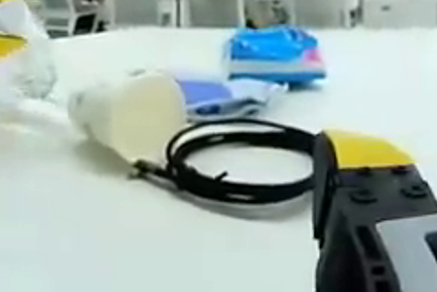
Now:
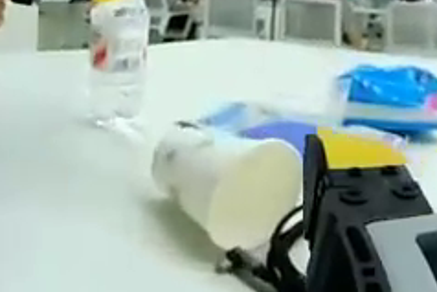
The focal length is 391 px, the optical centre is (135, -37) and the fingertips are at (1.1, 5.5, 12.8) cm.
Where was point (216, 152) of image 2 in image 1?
[113, 86]
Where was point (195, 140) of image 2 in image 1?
[97, 83]
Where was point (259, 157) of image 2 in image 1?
[143, 83]
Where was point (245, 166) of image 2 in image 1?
[135, 91]
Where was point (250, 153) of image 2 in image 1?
[136, 82]
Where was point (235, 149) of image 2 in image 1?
[126, 81]
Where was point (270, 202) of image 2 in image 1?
[161, 122]
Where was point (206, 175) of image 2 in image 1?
[103, 102]
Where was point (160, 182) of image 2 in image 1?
[77, 125]
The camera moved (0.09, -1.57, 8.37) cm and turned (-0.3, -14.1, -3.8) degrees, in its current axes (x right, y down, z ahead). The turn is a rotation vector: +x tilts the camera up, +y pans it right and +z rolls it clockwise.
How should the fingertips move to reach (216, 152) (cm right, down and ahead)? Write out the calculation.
Match in image 1: (113, 86)
Lens distortion: too large to triangulate
Depth by eye ≈ 20.4 cm
Right of the camera ≈ 4.7 cm
Down from the camera ≈ 11.0 cm
Offset = (right, down, depth) - fingertips = (4.7, 11.0, 20.4) - (1.1, 5.5, 12.8) = (3.6, 5.5, 7.6) cm
Would closing now pinch that exact spot? no
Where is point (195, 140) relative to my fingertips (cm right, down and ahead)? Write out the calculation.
Match in image 1: (97, 83)
Lens distortion: too large to triangulate
Depth by eye ≈ 22.8 cm
Right of the camera ≈ 3.8 cm
Down from the camera ≈ 11.3 cm
Offset = (right, down, depth) - fingertips = (3.8, 11.3, 22.8) - (1.1, 5.5, 12.8) = (2.7, 5.8, 10.0) cm
Would closing now pinch that exact spot? no
